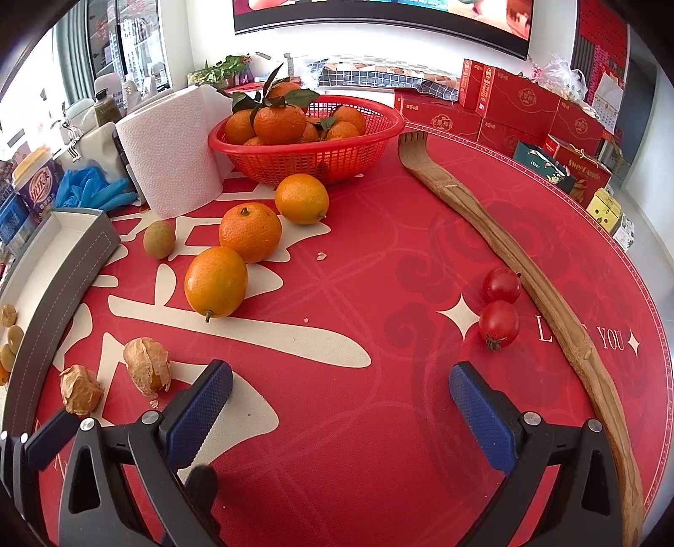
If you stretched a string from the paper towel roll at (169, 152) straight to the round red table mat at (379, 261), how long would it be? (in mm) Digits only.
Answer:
174
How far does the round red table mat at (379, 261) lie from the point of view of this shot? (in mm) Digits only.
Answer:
155
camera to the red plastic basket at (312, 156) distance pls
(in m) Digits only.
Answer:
0.158
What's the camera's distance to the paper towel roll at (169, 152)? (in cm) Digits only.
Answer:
14.4
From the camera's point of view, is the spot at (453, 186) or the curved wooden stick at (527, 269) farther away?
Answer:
spot at (453, 186)
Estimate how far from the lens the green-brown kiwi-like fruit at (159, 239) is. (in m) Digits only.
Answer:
0.144
